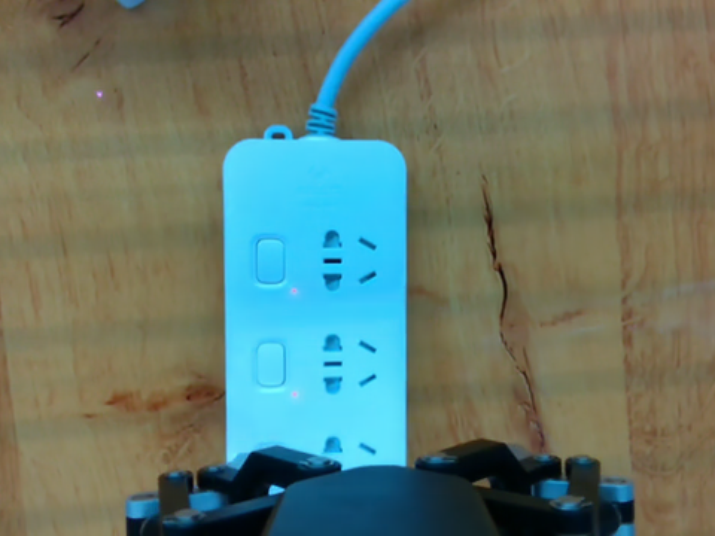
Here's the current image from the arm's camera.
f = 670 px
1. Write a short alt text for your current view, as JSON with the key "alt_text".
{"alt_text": "A pale power strip with switches and sockets lying on a wooden surface, with a black gripper at the bottom edge"}
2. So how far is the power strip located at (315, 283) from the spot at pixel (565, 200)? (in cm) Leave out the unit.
12.1
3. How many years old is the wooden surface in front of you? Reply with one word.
Unknown
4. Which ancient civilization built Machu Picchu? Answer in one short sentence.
The Inca built Machu Picchu.
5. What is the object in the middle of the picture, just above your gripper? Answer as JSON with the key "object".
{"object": "power strip"}
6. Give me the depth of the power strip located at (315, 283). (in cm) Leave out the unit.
27.6
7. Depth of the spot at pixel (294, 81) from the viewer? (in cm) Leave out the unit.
29.9
